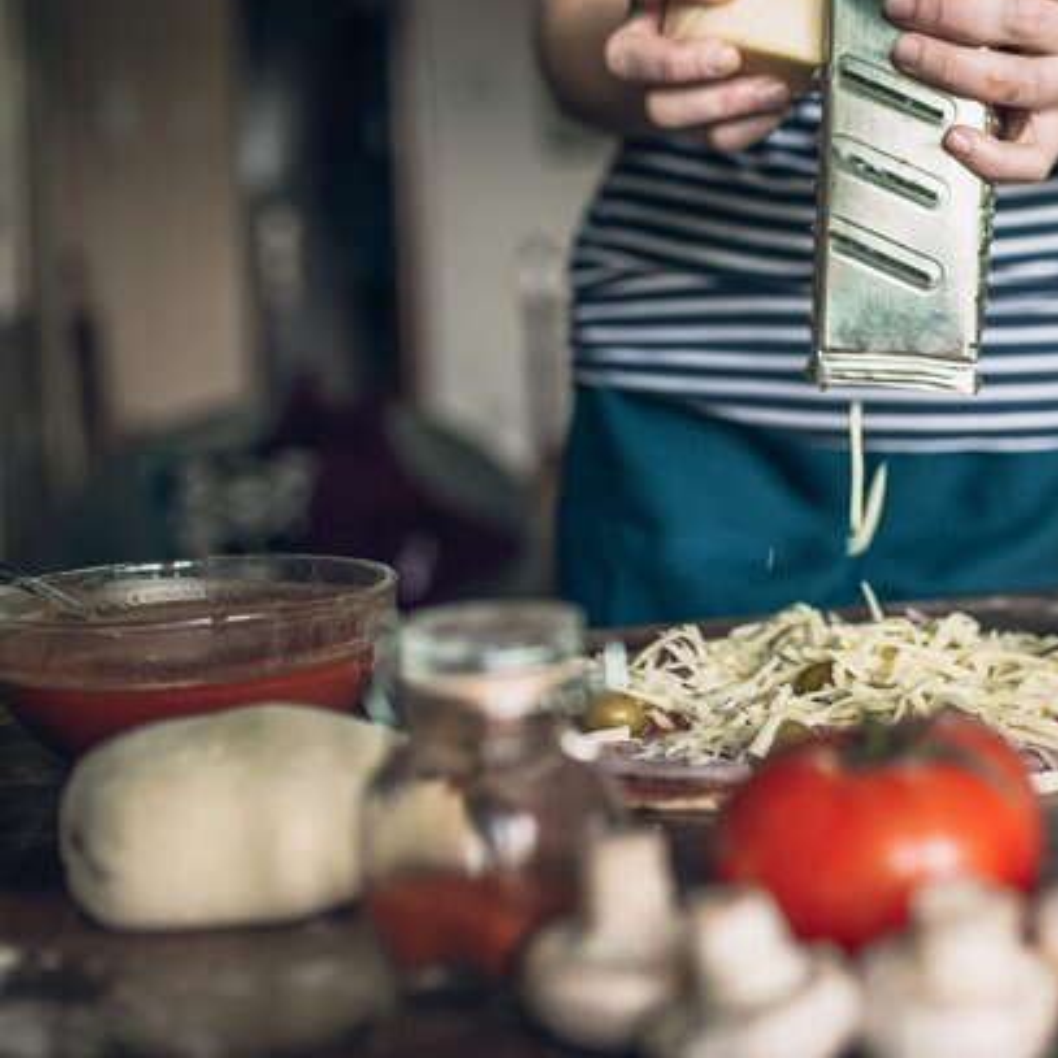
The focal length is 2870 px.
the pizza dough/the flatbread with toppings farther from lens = flatbread with toppings
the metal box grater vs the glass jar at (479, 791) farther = metal box grater
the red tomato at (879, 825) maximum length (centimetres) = 10
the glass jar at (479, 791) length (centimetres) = 12
